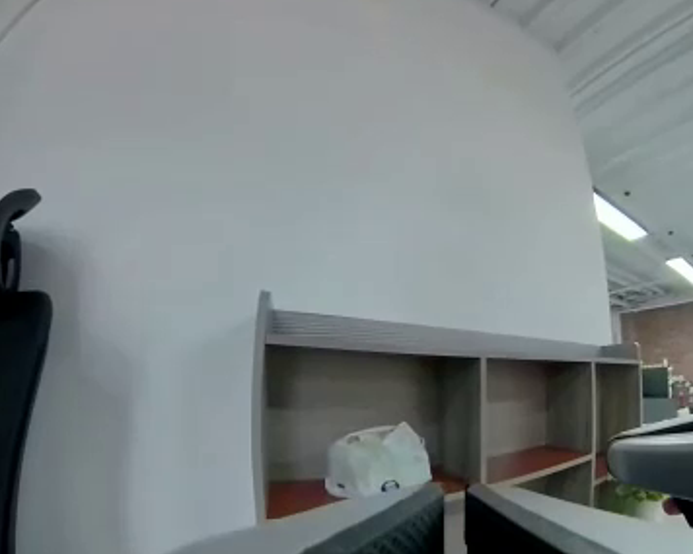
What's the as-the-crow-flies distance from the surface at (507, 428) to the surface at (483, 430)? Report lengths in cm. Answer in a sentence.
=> They're about 21.7 cm apart.
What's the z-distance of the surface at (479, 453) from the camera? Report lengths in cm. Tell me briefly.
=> Around 34.7 cm.
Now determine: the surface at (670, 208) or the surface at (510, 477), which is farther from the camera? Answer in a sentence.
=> The surface at (670, 208) is further away.
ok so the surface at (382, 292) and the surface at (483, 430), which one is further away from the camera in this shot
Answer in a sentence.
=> The surface at (382, 292), it's more distant.
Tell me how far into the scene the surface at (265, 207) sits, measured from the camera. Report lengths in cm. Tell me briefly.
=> Looks like 53.9 cm.
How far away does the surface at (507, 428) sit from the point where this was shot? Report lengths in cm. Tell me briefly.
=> Looks like 49.8 cm.
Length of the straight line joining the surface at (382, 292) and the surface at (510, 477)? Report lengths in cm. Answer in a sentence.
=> I get 39.6 cm.
